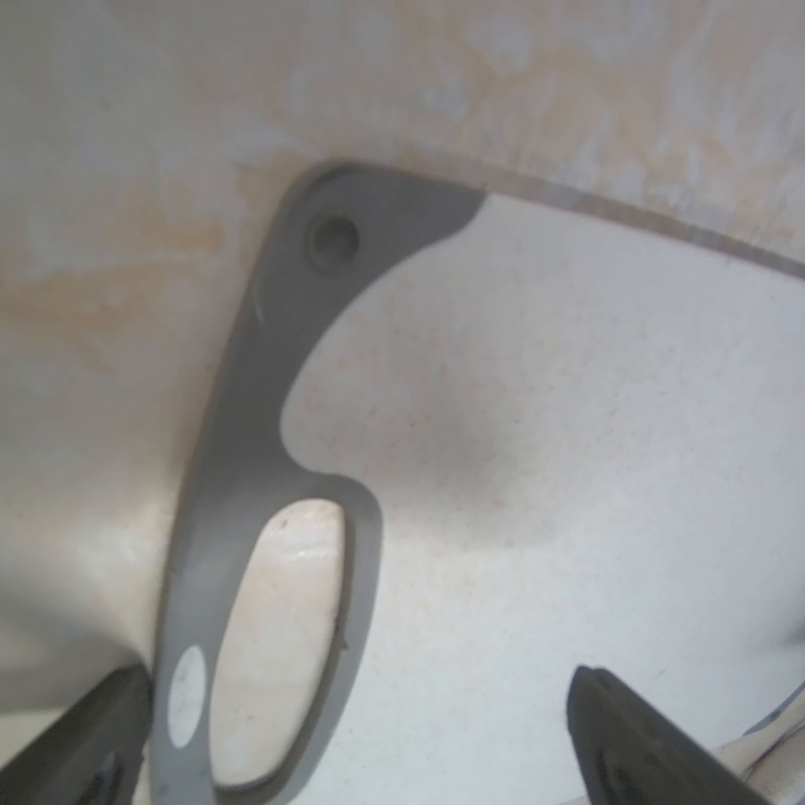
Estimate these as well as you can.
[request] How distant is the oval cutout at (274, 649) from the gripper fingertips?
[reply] roughly 1.4cm
